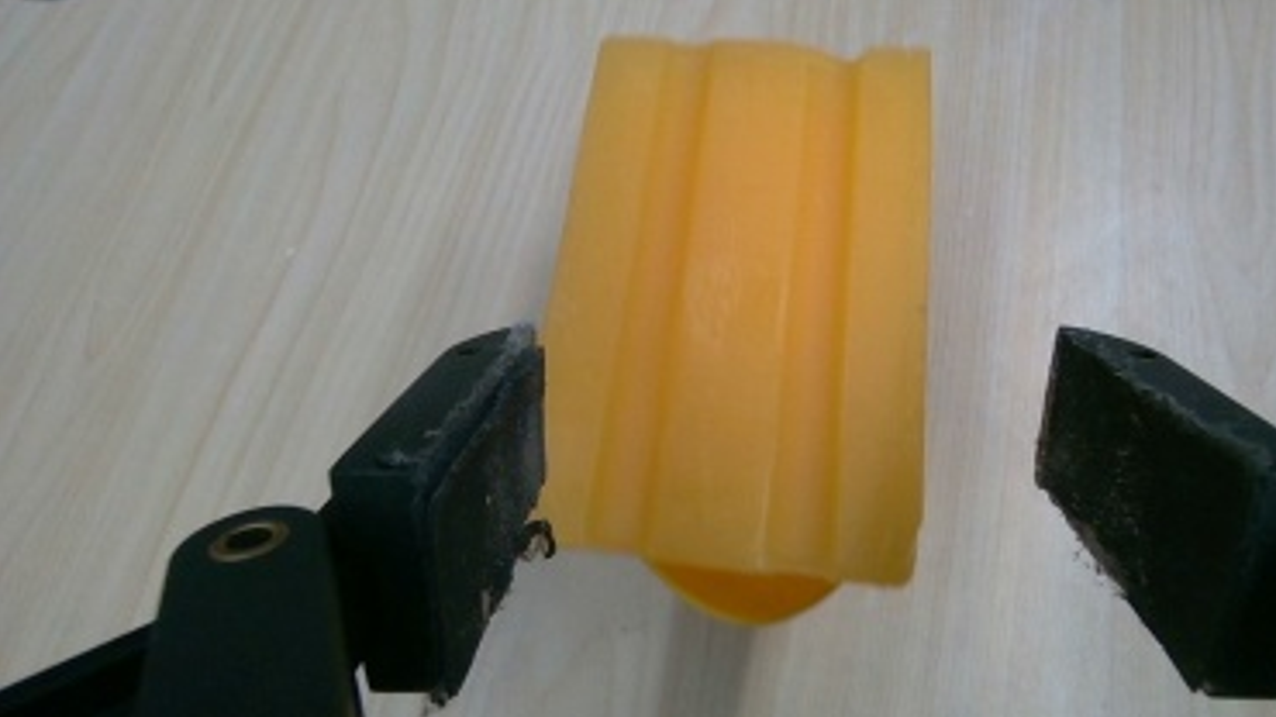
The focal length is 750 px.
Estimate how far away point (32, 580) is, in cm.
21.8
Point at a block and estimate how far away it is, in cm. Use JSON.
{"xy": [736, 318], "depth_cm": 13.6}
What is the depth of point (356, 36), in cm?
28.1
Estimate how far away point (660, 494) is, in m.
0.13
